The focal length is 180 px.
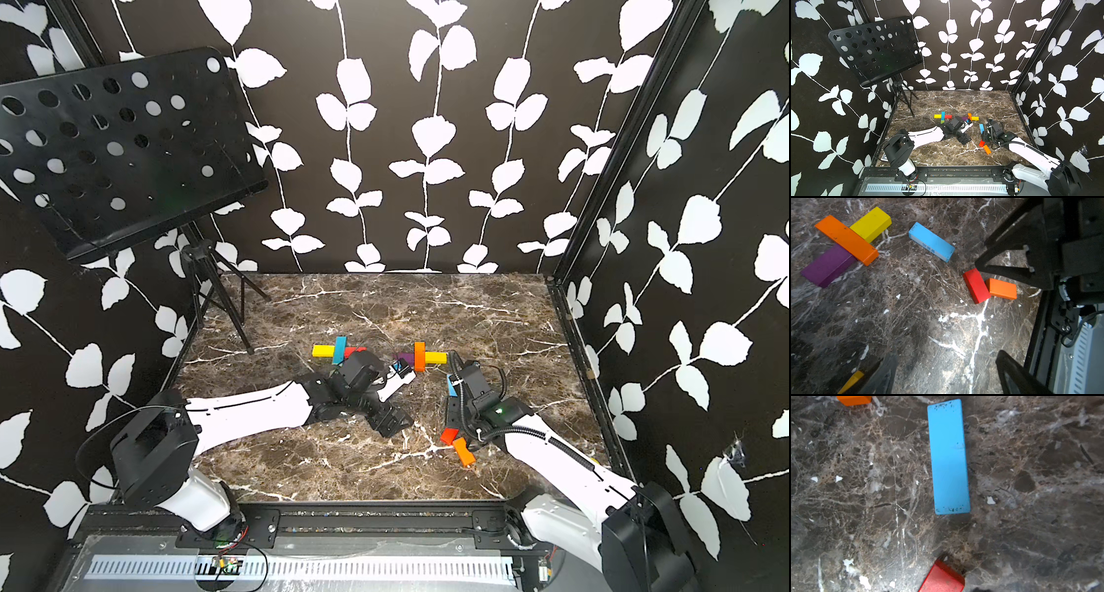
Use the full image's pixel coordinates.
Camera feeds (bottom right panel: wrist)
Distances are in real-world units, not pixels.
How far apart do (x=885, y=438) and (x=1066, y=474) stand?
16.0 centimetres

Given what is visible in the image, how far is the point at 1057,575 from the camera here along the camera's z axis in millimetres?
148

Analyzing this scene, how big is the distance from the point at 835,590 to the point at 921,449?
0.156m

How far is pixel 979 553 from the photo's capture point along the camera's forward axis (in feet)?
0.505

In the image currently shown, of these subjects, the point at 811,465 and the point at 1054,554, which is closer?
the point at 1054,554

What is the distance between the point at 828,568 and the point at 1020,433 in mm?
216

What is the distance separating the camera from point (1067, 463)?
5.99 inches

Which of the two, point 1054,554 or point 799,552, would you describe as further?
point 799,552

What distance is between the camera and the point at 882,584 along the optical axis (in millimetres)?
160

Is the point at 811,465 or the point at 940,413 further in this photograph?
the point at 811,465

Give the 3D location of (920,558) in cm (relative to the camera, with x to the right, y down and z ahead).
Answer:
(-2.6, 5.5, 15.8)

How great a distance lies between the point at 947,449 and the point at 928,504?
49mm

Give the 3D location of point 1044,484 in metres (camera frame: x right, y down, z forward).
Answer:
(0.078, -0.007, 0.153)

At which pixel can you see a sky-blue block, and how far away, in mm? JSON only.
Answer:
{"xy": [949, 457], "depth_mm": 146}

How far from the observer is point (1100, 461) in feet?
0.493

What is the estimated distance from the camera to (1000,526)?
0.504 feet

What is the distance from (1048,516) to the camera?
0.496 ft

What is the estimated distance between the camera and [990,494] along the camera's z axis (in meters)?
0.156
